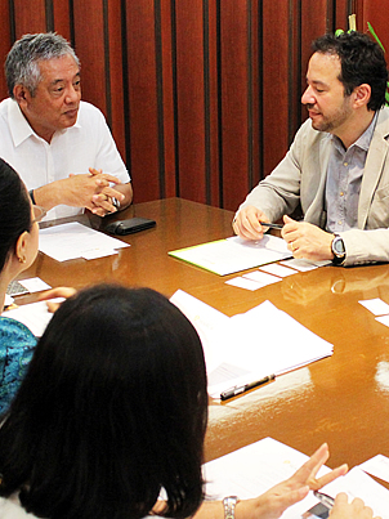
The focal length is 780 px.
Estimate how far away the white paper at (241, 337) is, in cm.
189.9
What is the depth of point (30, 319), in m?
2.045
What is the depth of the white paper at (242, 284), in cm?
235.2
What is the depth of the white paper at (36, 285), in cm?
230.9
